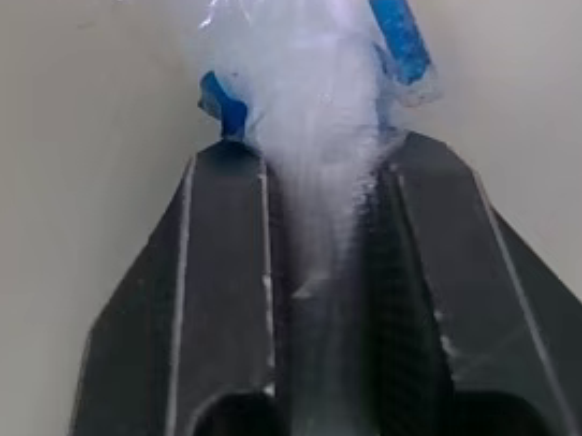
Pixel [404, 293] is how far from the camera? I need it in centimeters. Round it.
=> 7
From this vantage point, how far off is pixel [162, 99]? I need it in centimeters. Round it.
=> 11
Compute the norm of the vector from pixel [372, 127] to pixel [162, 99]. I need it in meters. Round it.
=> 0.03
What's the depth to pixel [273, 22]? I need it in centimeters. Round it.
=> 9
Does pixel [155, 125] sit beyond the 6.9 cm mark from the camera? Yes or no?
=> yes
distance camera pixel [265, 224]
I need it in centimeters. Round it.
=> 7
